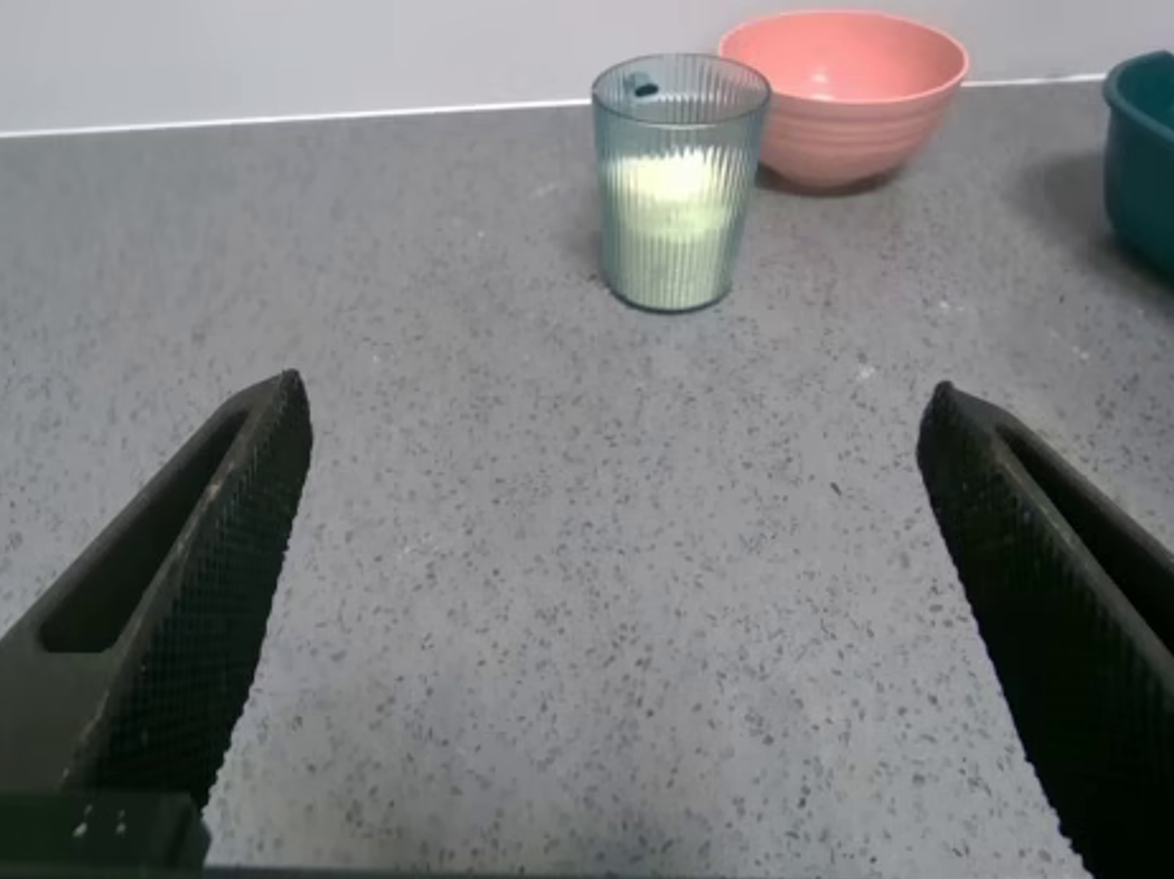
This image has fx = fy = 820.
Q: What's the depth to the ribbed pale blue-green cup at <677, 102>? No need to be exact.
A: 42 cm
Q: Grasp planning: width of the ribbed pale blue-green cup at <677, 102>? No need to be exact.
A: 7 cm
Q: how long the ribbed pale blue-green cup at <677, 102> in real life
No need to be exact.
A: 13 cm
